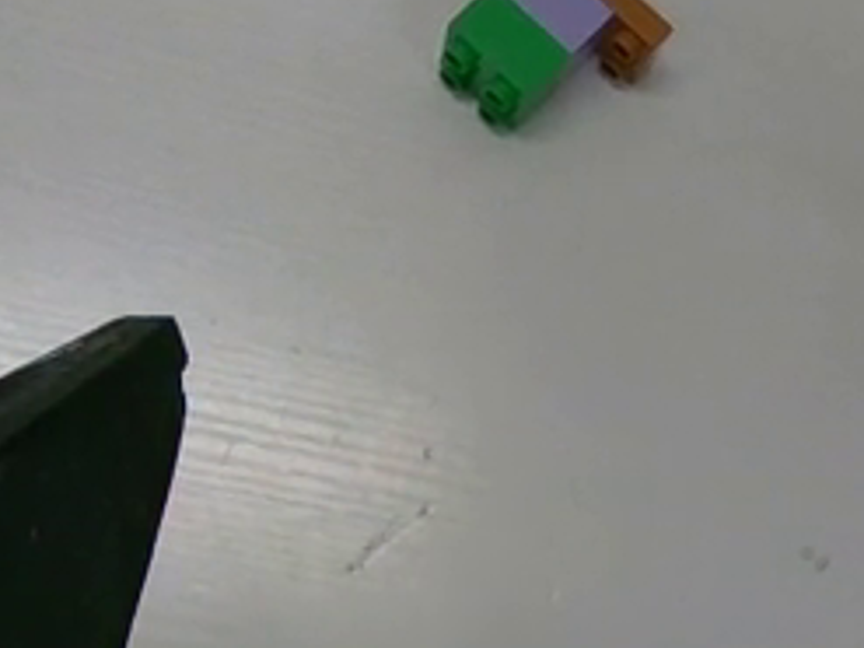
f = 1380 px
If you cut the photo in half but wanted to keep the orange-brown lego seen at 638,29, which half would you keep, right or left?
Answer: right
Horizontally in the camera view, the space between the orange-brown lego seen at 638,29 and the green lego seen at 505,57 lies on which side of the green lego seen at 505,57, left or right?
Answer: right
